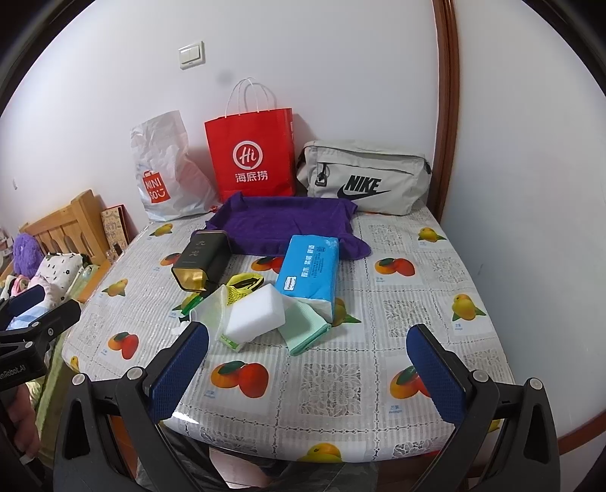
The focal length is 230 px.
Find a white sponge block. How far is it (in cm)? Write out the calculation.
Location: (257, 313)
Edge pixels: (243, 297), (262, 334)
Span in the image = sqrt((262 - 243)^2 + (334 - 297)^2) = 42 px
Physical span: about 5.3 cm
Depth = focal length * physical span / span in the image = 230 * 5.3 / 42 = 29.0 cm
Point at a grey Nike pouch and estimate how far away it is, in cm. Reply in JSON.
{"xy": [381, 178], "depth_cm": 56.3}
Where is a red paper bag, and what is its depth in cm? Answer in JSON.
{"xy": [251, 147], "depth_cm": 56.9}
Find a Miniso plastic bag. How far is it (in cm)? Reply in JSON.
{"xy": [173, 188], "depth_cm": 55.0}
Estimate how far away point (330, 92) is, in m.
0.569
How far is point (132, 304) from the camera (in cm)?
38.0
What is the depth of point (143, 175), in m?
0.516
